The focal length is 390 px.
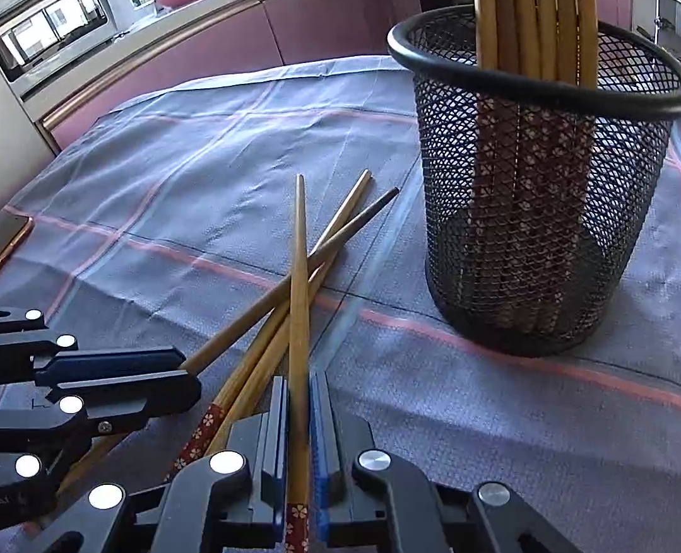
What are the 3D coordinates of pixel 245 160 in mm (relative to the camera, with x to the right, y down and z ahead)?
(-62, -77, 243)

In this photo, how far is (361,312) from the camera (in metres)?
0.150

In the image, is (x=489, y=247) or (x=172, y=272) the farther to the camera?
(x=172, y=272)

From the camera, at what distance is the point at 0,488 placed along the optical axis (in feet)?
0.179

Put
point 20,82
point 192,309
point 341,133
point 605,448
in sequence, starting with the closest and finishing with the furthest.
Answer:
point 605,448 → point 192,309 → point 341,133 → point 20,82

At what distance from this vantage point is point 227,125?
292 mm

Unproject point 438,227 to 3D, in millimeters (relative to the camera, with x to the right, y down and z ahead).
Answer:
(31, -16, 121)

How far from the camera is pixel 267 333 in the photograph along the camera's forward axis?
14.4 cm

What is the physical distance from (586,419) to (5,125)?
0.654 metres

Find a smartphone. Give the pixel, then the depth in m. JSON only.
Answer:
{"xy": [1, 248], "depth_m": 0.253}

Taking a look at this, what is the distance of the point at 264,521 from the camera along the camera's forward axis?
0.205 feet

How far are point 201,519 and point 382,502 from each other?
0.119ft

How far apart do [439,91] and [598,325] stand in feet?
0.337

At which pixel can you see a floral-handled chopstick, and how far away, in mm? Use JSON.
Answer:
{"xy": [297, 330], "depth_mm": 132}

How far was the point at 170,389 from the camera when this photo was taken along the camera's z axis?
0.121 m

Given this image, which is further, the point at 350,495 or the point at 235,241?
the point at 235,241

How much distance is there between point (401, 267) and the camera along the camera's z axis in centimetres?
16.1

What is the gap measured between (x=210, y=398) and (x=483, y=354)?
0.102 m

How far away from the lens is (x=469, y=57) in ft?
0.369

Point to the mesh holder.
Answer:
(538, 209)
